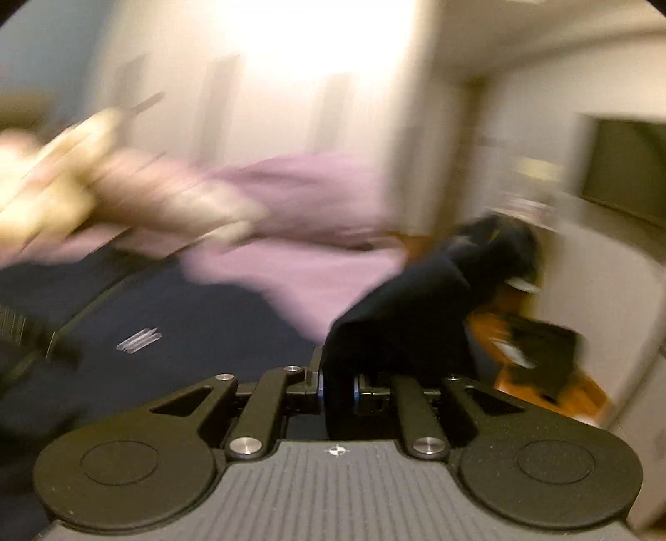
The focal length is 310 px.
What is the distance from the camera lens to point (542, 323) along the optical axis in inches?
56.36

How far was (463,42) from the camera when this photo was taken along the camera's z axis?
7.523ft

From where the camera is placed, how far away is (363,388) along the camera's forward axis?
9.5cm

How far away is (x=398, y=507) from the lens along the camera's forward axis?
40 millimetres

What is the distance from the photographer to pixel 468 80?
2867mm

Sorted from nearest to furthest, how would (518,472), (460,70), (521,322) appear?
(518,472) → (521,322) → (460,70)

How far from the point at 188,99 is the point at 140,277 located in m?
1.967

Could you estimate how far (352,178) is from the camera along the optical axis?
794 mm

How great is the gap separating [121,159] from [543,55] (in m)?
2.868

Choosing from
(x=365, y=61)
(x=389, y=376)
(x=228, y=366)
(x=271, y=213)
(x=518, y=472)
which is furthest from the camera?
(x=365, y=61)

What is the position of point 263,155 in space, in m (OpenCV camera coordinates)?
(-0.505, -0.851, 1.938)

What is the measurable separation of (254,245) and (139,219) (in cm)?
29.7

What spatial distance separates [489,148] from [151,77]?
115.87 inches

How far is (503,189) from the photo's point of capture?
7.426 ft

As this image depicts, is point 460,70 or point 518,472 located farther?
point 460,70

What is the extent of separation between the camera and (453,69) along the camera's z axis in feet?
9.914

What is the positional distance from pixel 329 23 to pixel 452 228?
2.295 metres

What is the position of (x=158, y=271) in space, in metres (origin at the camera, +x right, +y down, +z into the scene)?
(-0.274, -0.014, 0.417)

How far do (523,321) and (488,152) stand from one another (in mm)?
1810

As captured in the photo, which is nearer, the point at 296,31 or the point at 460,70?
the point at 296,31

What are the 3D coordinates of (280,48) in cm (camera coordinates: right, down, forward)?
(-39.0, -157.4, 163.9)

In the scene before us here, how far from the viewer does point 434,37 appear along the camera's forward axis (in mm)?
2393

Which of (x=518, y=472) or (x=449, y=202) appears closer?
(x=518, y=472)
